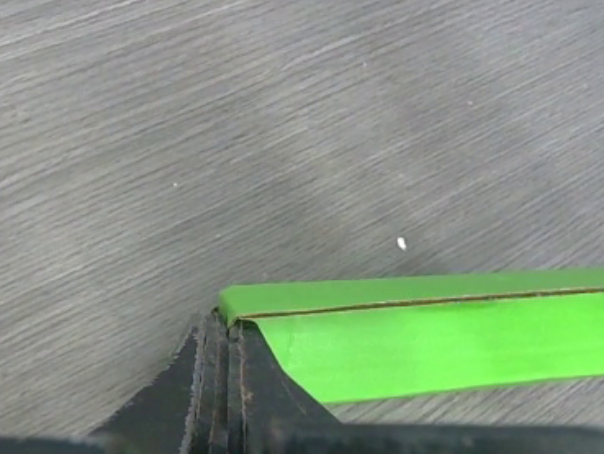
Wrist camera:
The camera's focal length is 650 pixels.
Q: depth of the spot at pixel column 459, row 82
Report lengths in cm. A rough figure will do. Digits only.
A: 31
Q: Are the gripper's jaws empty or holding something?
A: Holding something
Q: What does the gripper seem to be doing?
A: It seems to be gripping a green object to pick it up or move it over a grey surface.
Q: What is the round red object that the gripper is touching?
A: The object at the gripper is not round and red; it is a long, straight-edged green one.
Q: Measured from the camera, is the spot at pixel column 452, row 343 farther than the spot at pixel column 270, row 18?
A: No
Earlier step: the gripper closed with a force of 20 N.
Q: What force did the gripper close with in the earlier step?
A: The gripper closed with a force of 20 N.
